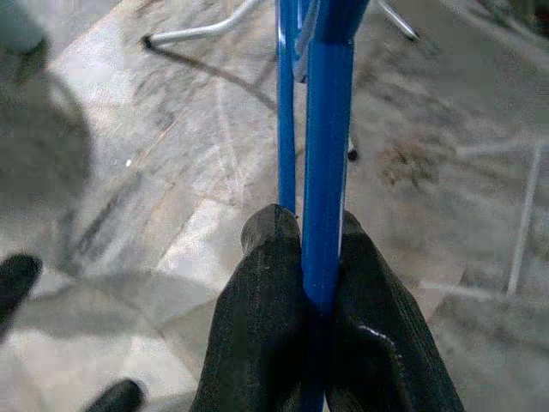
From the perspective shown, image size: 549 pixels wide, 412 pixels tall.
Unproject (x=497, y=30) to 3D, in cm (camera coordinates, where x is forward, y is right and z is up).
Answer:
(114.1, 73.6, 56.9)

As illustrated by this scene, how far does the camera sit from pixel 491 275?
87.1 cm

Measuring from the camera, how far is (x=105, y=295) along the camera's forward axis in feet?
2.216

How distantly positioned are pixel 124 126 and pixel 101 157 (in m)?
0.087

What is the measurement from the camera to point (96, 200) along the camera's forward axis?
0.717 meters

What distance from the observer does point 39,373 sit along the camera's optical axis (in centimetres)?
62.4

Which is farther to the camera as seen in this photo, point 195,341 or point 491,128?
point 491,128

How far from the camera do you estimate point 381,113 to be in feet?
3.064

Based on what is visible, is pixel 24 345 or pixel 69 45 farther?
pixel 69 45

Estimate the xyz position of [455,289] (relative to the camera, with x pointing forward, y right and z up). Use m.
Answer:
(0.838, 0.438, -0.210)

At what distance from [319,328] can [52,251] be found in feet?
2.487

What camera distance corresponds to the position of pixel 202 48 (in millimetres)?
873

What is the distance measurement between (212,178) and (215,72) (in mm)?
281

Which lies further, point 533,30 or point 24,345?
point 533,30

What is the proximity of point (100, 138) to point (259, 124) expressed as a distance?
359 mm

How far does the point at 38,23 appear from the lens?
0.794 m

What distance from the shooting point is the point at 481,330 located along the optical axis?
83.4cm
